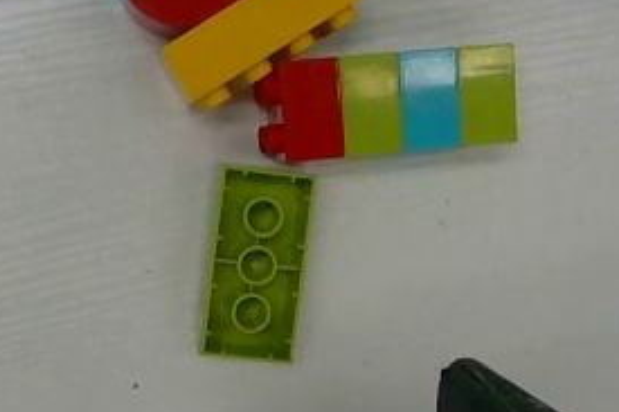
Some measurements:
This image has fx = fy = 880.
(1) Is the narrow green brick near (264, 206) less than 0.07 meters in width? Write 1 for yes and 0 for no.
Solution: 1
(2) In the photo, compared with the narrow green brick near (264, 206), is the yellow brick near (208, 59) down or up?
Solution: Up
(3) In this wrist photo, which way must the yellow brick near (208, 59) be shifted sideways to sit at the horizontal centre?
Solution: Right
